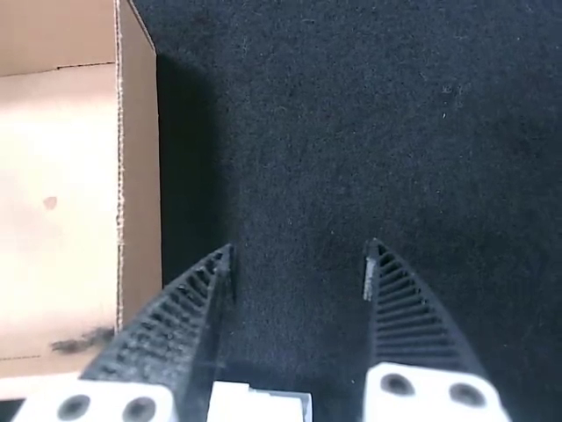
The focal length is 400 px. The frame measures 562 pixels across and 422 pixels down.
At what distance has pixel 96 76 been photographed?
20.5 cm

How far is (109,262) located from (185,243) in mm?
38

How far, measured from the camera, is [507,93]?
18.9 cm

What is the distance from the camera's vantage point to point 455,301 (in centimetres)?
16.9

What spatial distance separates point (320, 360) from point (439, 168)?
10.0 cm

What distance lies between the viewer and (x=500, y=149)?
0.182 m

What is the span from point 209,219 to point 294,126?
0.060 meters

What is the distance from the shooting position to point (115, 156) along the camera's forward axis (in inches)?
7.71

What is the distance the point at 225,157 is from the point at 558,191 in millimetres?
150

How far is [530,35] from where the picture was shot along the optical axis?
0.195 meters

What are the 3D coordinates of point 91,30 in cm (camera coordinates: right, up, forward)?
(-8.3, 7.9, 18.0)

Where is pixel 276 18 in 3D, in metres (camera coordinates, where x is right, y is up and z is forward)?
(0.000, 0.096, 0.206)

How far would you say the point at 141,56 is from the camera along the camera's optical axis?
181 mm

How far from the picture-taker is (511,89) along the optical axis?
18.9cm

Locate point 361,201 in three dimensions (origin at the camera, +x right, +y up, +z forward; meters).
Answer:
(0.038, 0.002, 0.179)

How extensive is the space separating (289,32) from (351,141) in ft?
0.220

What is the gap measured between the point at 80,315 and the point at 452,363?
0.157 metres

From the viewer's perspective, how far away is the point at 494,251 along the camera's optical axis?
171 millimetres
